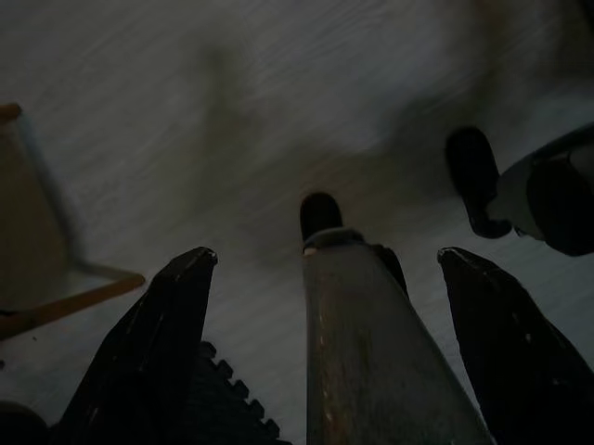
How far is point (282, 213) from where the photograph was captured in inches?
25.08

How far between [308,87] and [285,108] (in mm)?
49

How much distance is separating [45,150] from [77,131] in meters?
0.07

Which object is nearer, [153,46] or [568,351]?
[568,351]

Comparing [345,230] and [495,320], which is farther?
[345,230]

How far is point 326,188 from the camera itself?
0.63 meters

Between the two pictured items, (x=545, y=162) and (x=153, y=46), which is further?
(x=153, y=46)

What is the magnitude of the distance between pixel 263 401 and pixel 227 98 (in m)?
0.55

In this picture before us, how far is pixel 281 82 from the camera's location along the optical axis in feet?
1.98

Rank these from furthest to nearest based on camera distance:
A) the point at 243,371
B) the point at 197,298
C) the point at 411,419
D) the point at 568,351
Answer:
the point at 243,371
the point at 411,419
the point at 197,298
the point at 568,351

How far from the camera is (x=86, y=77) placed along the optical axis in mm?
619

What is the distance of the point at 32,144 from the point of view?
2.091 feet

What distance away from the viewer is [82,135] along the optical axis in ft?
2.07

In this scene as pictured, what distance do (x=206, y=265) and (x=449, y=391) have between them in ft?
0.34

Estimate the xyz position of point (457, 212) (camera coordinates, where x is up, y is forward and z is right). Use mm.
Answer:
(9, 633, 261)

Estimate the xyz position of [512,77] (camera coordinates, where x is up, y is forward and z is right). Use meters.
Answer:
(0.224, 0.597, 0.335)

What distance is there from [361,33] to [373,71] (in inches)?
2.40

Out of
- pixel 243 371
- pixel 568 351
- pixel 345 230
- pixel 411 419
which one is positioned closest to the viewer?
pixel 568 351

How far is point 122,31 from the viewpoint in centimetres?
60.7

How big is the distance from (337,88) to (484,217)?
0.31m

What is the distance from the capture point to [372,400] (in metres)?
0.14

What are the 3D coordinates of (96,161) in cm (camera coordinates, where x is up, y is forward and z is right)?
(9.6, 63.6, -35.0)

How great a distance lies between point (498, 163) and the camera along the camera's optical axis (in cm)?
61.9
